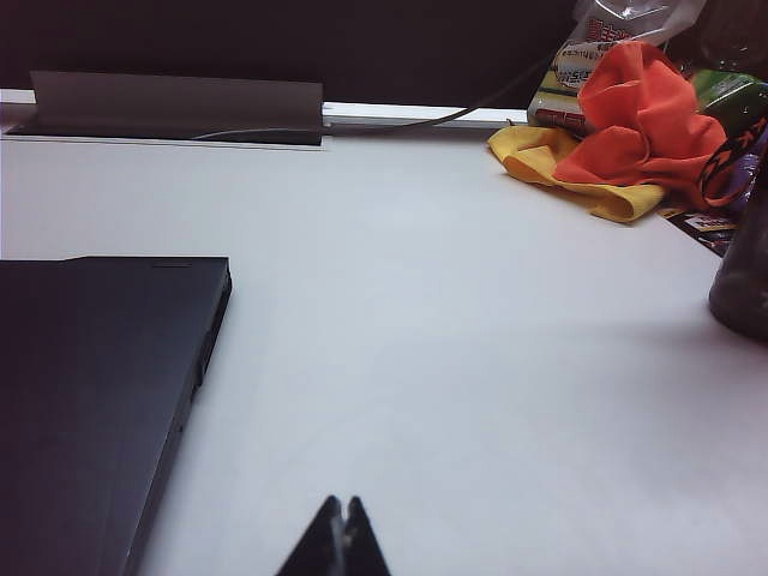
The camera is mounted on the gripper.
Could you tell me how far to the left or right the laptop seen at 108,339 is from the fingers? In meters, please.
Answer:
0.151 meters to the left
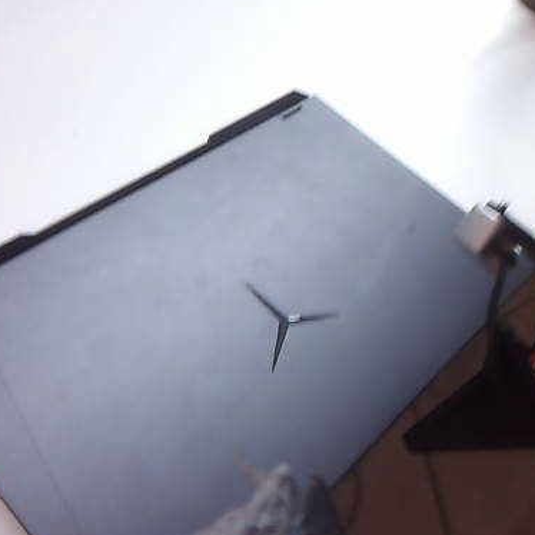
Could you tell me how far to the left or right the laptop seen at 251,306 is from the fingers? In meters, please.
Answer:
0.066 meters to the left
